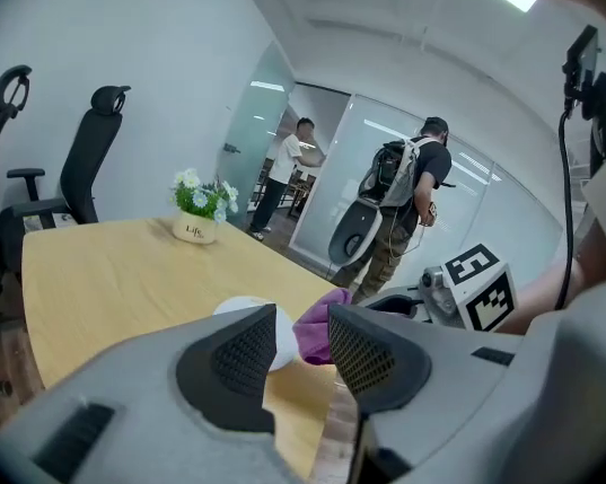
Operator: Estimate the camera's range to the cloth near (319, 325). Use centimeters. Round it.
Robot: 18
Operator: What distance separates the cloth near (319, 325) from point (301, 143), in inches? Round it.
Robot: 89
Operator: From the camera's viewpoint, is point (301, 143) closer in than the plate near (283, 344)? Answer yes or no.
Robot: No.
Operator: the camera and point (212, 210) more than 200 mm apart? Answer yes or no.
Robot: Yes.
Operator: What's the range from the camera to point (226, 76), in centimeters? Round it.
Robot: 109
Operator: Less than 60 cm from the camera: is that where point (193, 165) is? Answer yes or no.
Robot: No.
